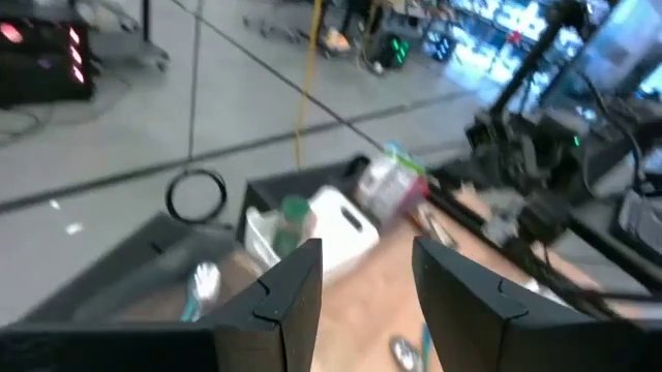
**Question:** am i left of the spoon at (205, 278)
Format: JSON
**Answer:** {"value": false}

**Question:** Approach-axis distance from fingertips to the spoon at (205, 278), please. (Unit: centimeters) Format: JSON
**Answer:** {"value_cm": 29.1}

